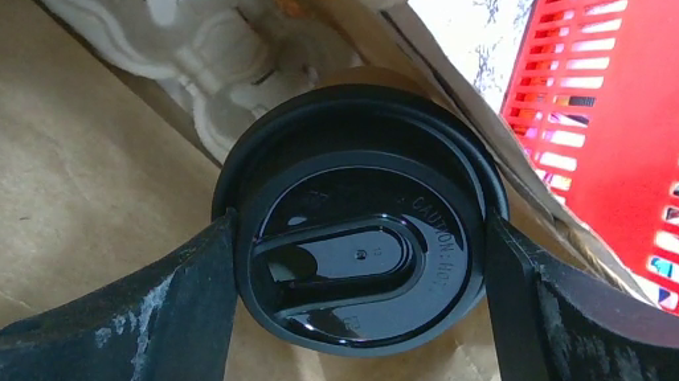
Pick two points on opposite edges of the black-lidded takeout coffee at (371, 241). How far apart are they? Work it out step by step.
Real span ≈ 8.1 cm
Edge pixels: (318, 90), (409, 349)
Span in the image = √((409 - 318)² + (349 - 90)²) = 275 px
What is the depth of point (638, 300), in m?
0.087
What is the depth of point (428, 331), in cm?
15.3
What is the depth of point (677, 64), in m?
0.327
